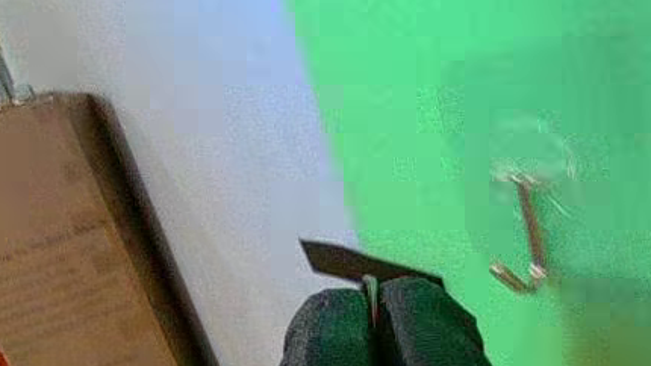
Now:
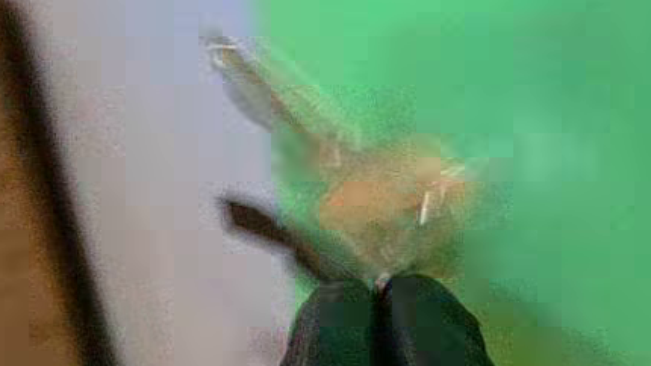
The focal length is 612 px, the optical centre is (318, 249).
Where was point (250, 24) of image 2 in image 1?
[303, 93]
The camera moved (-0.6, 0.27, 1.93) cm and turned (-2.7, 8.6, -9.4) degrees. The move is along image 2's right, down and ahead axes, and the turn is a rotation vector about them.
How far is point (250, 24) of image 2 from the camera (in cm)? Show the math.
Match in image 1: (303, 93)
Lens distortion: small
Without the rotation = (303, 93) rotated by (2.7, -8.6, 9.4) degrees = (239, 52)
Shift in y = 52 - 24 = 28 px
Pixels from centre = 52 - 249 = -197 px
Depth = (focal length * move down - pixels from centre * move ahead) / shift = (612 * 0.27 - (-197) * 1.93) / 28 = (165.24 - (-380.21)) / 28 = 545.45 / 28 = 19.5 cm
